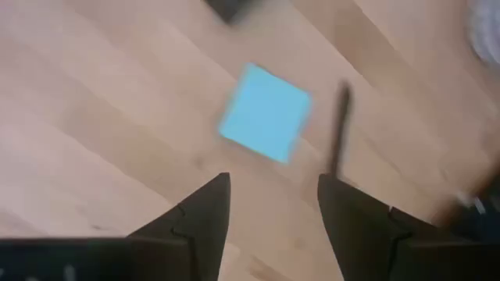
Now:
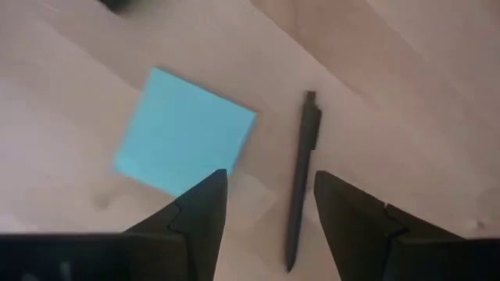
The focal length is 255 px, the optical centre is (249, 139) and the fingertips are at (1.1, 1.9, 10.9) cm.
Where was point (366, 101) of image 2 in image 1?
[377, 91]
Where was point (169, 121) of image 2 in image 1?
[258, 100]
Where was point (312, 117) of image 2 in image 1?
[344, 100]
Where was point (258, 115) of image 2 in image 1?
[312, 99]
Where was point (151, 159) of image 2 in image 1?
[245, 126]
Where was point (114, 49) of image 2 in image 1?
[223, 49]
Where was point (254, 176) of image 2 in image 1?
[306, 139]
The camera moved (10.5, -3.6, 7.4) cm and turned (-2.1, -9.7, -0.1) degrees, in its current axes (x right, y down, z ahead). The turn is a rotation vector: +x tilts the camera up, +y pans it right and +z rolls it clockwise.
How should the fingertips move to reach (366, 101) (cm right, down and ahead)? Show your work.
In image 1: (377, 91)
Lens distortion: small
Without the rotation = (377, 91) rotated by (2.1, 9.7, 0.1) degrees = (438, 76)
Parallax in x = 438 - 366 = 72 px
Pixels from centre = 438 - 249 = 189 px
Depth = (focal length * move right - pixels from centre * move ahead) / parallax = (255 * 10.5 - 189 * 7.4) / 72 = (2677.5 - 1398.6) / 72 = 1278.9 / 72 = 17.8 cm
Right of the camera = (x - centre x) * depth / focal length = (366 - 249) * 17.8 / 255 = 8.2 cm
Down from the camera = (y - centre y) * depth / focal length = (101 - 139) * 17.8 / 255 = -2.7 cm
From the fingertips = (right, down, depth) - fingertips = (8.2, -2.7, 17.8) - (1.1, 1.9, 10.9) = (7.1, -4.6, 6.9) cm
If I closed now, would that point be between the fingertips? no
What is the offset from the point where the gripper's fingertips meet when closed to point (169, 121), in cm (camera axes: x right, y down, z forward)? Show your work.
In image 1: (258, 100)
Lens distortion: small
Without the rotation = (258, 100) rotated by (2.1, 9.7, 0.1) degrees = (302, 89)
Parallax in x = 302 - 169 = 133 px
Pixels from centre = 302 - 249 = 53 px
Depth = (focal length * move right - pixels from centre * move ahead) / parallax = (255 * 10.5 - 53 * 7.4) / 133 = (2677.5 - 392.2) / 133 = 2285.3 / 133 = 17.2 cm
Right of the camera = (x - centre x) * depth / focal length = (169 - 249) * 17.2 / 255 = -5.4 cm
Down from the camera = (y - centre y) * depth / focal length = (121 - 139) * 17.2 / 255 = -1.2 cm
From the fingertips = (right, down, depth) - fingertips = (-5.4, -1.2, 17.2) - (1.1, 1.9, 10.9) = (-6.5, -3.1, 6.3) cm
If I closed now, would that point be between the fingertips? no
